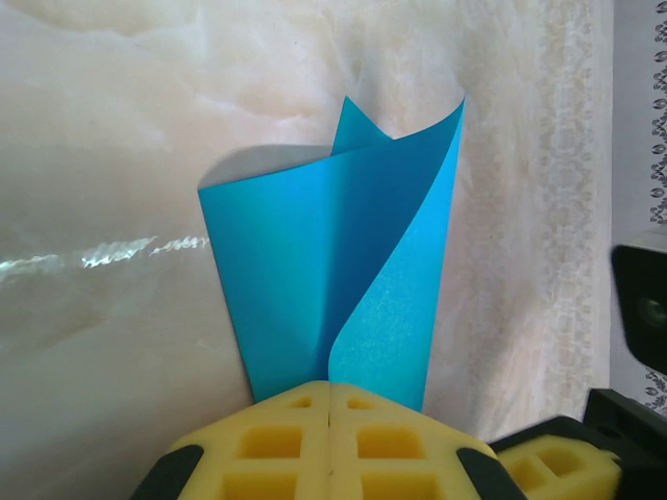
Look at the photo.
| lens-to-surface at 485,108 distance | 18.1 centimeters |
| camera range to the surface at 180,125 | 7.2 centimeters |
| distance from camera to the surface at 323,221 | 8.9 centimeters |
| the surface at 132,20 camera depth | 6.5 centimeters |
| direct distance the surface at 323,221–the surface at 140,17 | 4.9 centimeters |
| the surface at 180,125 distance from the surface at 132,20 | 1.7 centimeters |
